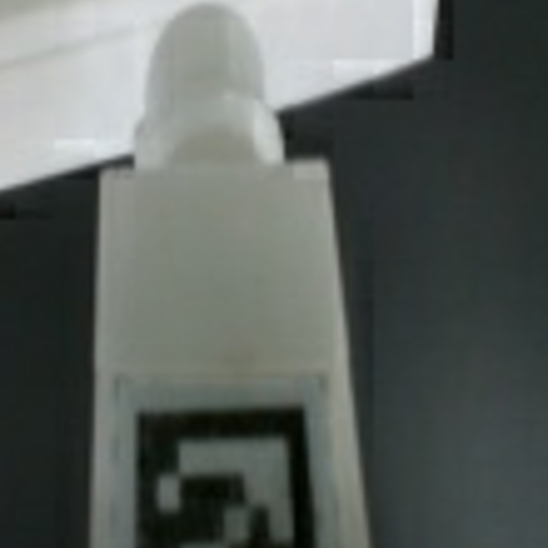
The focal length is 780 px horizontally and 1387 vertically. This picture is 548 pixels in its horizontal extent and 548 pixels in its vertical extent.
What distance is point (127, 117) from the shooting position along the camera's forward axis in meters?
0.200

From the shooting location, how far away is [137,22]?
0.632ft

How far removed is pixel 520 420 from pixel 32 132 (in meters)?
0.215

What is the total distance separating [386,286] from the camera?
11.22 inches

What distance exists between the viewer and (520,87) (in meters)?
0.265

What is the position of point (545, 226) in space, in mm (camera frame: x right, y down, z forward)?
(95, -9, 291)

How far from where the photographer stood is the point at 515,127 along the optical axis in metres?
0.271

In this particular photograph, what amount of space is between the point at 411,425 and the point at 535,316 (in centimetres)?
5.1

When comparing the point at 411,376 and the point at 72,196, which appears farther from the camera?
the point at 411,376

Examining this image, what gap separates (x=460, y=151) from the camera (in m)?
0.270

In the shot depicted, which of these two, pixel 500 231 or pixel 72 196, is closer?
pixel 72 196

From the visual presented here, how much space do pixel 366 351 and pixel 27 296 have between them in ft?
0.405

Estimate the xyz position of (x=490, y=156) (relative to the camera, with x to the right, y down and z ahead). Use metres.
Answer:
(0.071, -0.022, 0.273)

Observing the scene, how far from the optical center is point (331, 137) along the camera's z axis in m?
0.255

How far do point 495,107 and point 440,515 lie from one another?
0.118m

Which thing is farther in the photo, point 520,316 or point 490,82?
point 520,316

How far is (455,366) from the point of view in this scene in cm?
30.9

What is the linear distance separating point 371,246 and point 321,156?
0.102 feet

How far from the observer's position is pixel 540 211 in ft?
0.945

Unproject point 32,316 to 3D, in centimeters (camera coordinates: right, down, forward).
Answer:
(-8.1, 0.8, 25.6)

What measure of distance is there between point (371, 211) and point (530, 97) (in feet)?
0.177
